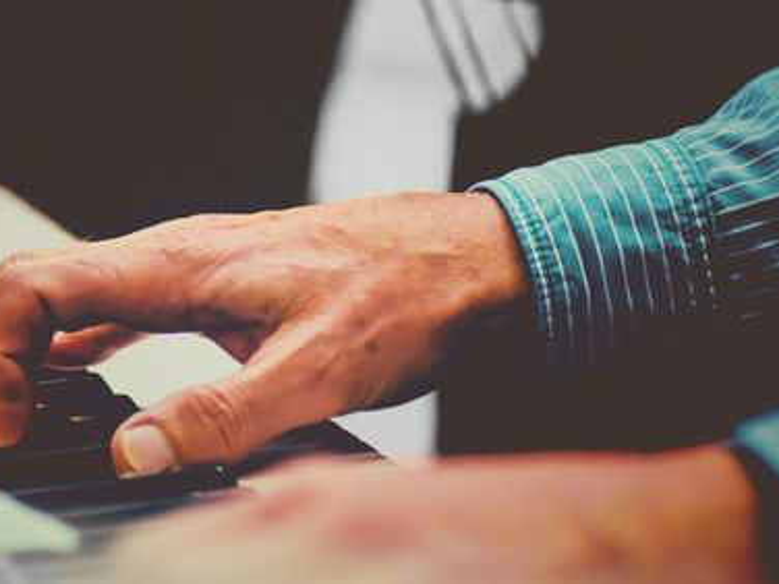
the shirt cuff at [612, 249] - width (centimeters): 6
